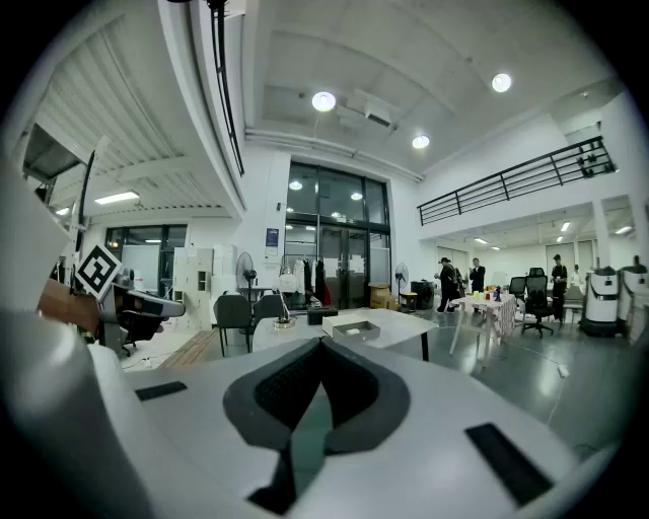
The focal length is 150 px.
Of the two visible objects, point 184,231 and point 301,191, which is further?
point 301,191

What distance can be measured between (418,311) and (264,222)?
4.71 meters

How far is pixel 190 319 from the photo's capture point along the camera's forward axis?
2.47 meters

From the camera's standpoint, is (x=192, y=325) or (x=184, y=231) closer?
(x=192, y=325)

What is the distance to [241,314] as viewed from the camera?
1.60 m

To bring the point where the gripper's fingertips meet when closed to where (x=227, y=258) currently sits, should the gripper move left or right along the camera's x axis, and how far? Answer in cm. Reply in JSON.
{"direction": "left", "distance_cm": 198.2}

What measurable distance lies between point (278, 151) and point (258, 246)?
2.78m

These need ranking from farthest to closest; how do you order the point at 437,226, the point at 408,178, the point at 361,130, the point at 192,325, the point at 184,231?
the point at 408,178
the point at 437,226
the point at 361,130
the point at 184,231
the point at 192,325

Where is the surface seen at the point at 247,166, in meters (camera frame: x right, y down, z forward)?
(-1.974, -2.573, 3.390)

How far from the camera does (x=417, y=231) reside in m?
4.99

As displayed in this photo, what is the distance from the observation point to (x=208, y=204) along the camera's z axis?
2.90 m

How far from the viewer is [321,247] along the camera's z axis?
4.20 metres

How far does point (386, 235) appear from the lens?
4.99 metres

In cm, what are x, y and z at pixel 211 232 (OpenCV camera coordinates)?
(-258.9, -74.8, 306.4)

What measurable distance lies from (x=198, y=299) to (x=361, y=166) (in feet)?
18.80

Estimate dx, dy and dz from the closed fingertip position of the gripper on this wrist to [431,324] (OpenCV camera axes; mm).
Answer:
(741, 355, 774)

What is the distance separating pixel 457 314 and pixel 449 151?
16.193 feet

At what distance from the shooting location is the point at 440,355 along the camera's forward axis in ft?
5.29

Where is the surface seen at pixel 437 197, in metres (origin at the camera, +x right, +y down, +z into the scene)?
(3.892, -2.315, 4.292)

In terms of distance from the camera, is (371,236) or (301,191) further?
(371,236)

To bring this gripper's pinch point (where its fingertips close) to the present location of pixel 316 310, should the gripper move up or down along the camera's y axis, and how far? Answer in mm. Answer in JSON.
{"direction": "down", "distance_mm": 259}

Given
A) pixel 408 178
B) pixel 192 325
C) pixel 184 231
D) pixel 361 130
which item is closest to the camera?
pixel 192 325

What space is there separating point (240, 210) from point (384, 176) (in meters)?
4.68

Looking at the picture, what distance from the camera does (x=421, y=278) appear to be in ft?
16.05

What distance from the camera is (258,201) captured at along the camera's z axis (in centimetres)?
343.7

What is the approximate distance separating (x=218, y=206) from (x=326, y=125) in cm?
357.1

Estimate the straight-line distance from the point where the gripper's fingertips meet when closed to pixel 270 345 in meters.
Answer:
0.69
